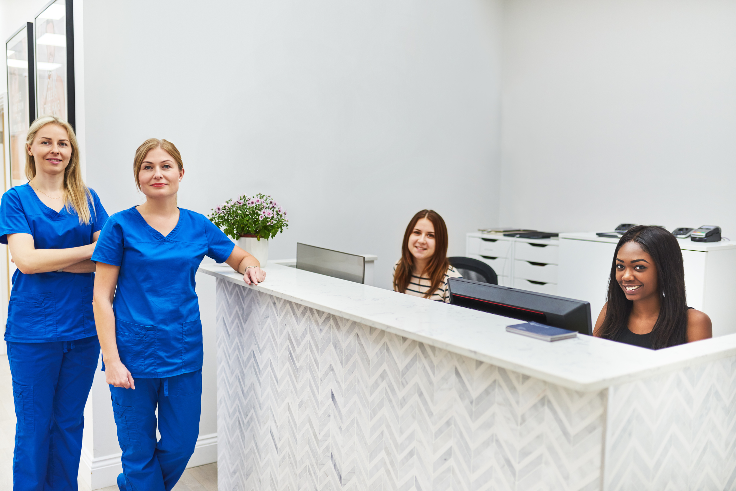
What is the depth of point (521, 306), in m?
1.510
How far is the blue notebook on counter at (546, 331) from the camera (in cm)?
131.0
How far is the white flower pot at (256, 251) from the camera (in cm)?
234.0
